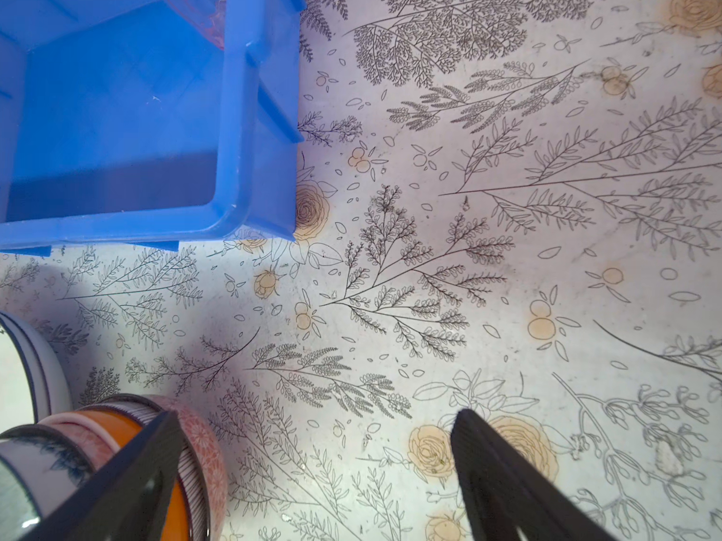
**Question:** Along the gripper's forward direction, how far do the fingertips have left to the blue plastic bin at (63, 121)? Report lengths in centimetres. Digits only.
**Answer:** 28.8

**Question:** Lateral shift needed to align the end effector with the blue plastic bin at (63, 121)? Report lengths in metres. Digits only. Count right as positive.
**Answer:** -0.254

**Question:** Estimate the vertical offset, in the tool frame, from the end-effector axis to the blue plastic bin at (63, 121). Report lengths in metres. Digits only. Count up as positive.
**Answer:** 0.048

